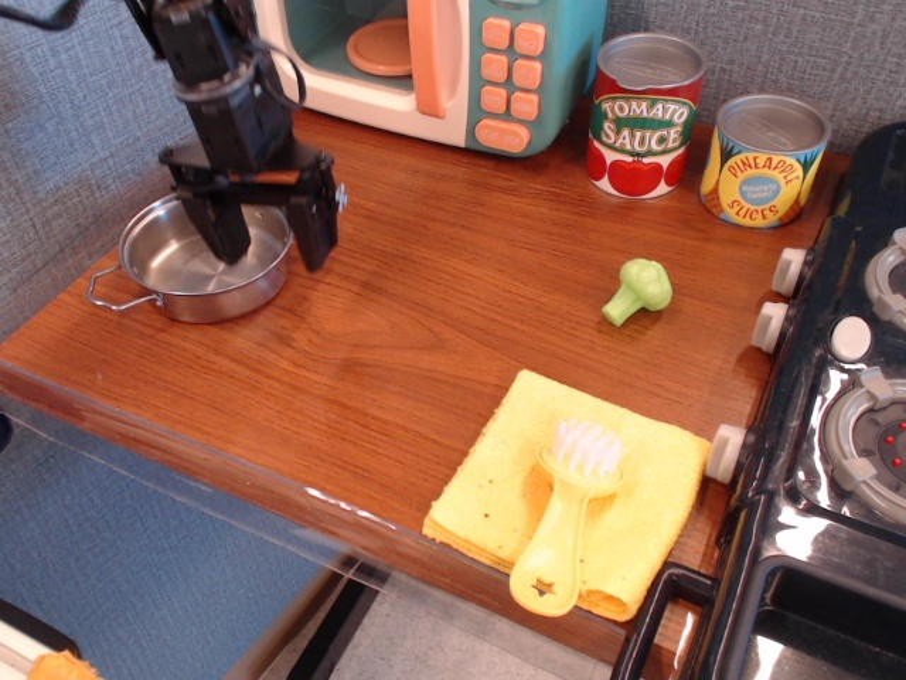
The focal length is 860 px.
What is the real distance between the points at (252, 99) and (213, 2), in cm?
5.0
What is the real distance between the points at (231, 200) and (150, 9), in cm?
10.3
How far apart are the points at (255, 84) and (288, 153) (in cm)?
3.7
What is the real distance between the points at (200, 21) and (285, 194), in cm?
9.5
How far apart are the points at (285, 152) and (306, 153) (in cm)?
1.3
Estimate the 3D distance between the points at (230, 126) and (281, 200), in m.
0.048
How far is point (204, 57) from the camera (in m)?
0.397
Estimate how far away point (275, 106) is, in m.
0.443
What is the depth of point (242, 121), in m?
0.418
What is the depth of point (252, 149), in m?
0.428
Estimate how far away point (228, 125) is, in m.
0.418
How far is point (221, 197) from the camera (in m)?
0.464
